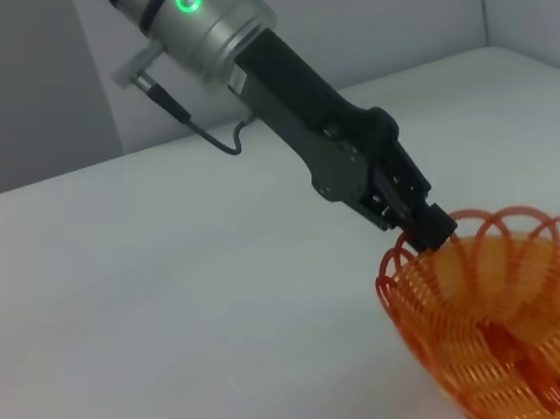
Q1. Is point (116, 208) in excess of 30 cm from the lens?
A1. yes

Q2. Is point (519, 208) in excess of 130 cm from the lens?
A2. no

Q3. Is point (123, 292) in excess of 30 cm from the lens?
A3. yes

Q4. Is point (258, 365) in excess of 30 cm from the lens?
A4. yes

